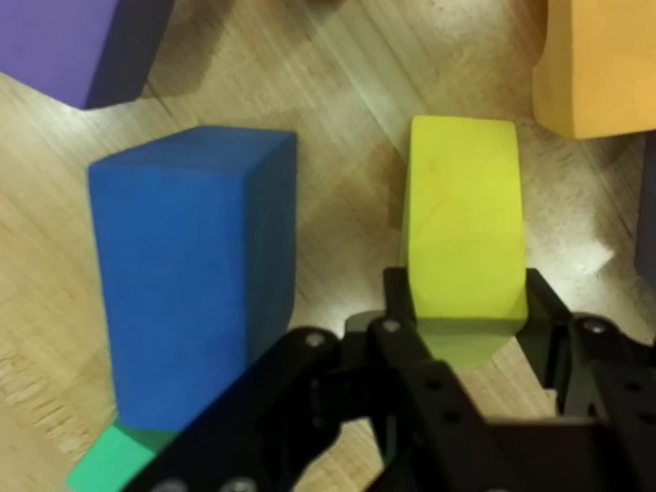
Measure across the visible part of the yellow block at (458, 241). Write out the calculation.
True span ≈ 3.8 cm
Endpoints: (405, 243), (524, 239)
Span in pixels = √((524 - 405)² + (243 - 239)²) = 119 px
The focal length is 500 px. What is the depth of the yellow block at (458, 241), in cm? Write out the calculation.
Depth = focal length · true span / span in pixels = 500 · 3.8 / 119 = 16.0 cm
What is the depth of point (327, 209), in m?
0.197
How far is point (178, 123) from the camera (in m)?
0.188
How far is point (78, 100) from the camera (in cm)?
14.9
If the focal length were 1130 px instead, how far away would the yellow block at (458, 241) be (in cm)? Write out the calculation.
Depth = focal length · true span / span in pixels = 1130 · 3.8 / 119 = 36.1 cm
